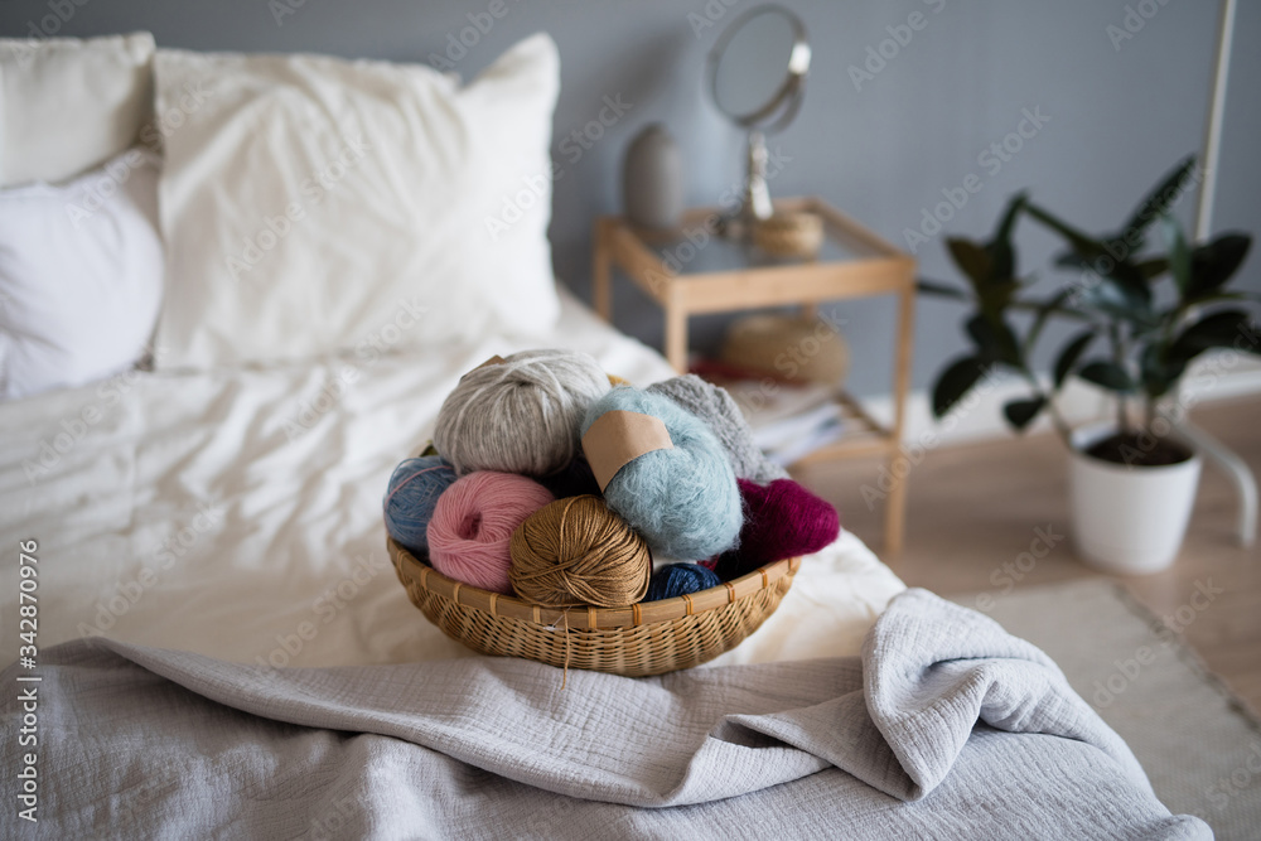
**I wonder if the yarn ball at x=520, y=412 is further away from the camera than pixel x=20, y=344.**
No.

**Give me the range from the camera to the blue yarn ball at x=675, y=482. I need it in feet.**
4.0

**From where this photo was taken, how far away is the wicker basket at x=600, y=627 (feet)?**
4.0

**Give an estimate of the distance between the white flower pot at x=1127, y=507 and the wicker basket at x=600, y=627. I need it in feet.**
3.7

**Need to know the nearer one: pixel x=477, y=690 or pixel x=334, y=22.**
pixel x=477, y=690

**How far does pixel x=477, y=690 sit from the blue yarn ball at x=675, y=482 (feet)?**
0.7

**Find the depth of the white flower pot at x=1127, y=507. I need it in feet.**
7.0

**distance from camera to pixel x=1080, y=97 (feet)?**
8.0

